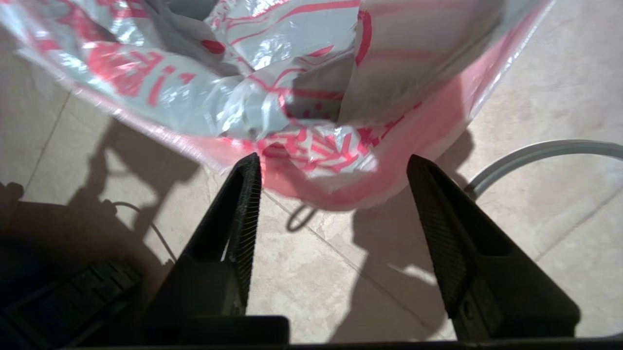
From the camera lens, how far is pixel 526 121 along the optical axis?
33.2 centimetres

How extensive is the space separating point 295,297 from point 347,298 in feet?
0.237

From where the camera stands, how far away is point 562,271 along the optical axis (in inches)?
14.01

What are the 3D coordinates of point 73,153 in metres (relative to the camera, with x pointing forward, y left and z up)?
(0.463, 0.356, 0.033)

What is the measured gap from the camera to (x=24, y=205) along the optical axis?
1.649 feet

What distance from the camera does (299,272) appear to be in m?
0.425

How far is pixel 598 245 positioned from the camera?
343 millimetres

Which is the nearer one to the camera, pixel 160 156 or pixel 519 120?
pixel 519 120

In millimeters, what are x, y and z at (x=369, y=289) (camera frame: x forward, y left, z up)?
(409, -74, -149)

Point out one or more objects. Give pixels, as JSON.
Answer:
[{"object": "pink hem", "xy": [340, 190]}, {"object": "grey hoop", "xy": [535, 150]}]

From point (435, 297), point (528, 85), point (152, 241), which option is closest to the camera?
point (528, 85)

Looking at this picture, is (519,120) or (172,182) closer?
(519,120)

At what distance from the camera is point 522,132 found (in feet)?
1.100

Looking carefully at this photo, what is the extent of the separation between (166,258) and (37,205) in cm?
23.6

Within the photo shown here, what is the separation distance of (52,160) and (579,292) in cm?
73.1

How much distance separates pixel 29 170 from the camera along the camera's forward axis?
487 mm

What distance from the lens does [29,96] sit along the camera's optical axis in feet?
1.505

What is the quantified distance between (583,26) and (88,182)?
642mm
